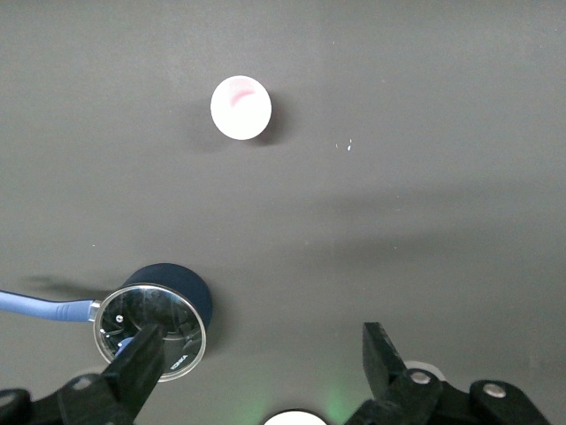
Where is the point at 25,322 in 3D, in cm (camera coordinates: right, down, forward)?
(-46.7, 19.0, 60.8)

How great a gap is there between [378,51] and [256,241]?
0.34 meters

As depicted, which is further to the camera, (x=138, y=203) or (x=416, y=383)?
(x=138, y=203)

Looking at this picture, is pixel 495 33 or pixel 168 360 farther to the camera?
pixel 168 360

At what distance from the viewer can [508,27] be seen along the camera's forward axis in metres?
0.47

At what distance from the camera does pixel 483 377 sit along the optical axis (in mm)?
634

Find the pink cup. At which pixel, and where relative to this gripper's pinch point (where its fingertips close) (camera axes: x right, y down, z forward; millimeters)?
(241, 108), offset (-51, -214, 317)

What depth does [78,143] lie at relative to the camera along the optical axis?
52.0 cm

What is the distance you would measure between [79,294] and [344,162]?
50.5cm

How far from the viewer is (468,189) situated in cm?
53.5

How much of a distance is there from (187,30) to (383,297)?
1.691 feet

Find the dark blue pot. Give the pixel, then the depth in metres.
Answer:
(182, 281), 0.542 metres

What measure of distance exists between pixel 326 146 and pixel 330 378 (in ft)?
1.40

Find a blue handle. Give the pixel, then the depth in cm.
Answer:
(44,309), 49.4 cm

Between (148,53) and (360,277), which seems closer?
(148,53)

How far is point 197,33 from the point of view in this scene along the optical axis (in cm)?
47.4

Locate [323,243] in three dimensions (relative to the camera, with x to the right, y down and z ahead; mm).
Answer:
(61, 45, 562)

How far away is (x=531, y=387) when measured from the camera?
63.8 cm

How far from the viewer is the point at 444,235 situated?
1.826 feet

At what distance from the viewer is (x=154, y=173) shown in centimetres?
53.1
